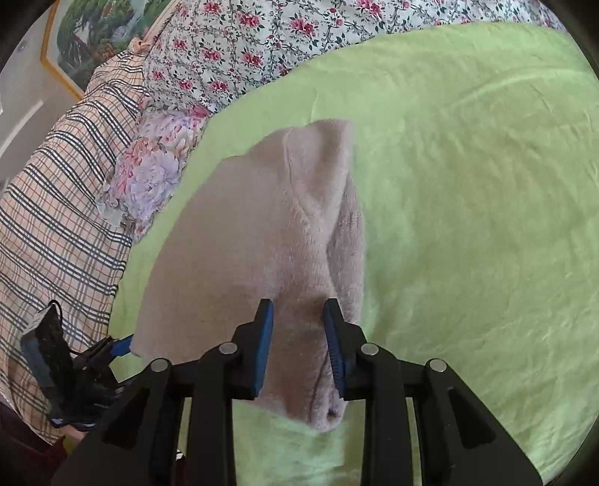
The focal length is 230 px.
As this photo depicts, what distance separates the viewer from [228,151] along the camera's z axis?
0.42 metres

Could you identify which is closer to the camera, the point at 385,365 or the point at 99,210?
the point at 385,365

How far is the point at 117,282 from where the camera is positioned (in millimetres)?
454

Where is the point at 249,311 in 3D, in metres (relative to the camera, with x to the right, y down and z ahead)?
(-0.031, 0.041, 0.143)

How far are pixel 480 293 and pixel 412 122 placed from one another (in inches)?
8.22

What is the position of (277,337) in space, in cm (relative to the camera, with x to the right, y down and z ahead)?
(-1.2, 5.2, 12.8)

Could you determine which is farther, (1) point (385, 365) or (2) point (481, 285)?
(2) point (481, 285)

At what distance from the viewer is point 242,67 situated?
40.7cm

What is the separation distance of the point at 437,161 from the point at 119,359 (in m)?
0.57

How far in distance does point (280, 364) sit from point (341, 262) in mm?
79

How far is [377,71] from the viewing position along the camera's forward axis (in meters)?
0.28

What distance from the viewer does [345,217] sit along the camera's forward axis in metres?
0.18

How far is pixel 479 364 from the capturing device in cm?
8.6

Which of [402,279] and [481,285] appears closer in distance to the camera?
[481,285]

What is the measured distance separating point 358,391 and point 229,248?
0.447ft

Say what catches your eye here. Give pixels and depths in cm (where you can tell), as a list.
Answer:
- floral-print cover (261, 45)
- garment (261, 232): 16.7 cm
- plaid fabric (56, 224)
- green sheet (467, 186): 14.3 cm

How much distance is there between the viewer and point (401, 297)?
0.467ft

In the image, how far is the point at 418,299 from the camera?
0.13 m
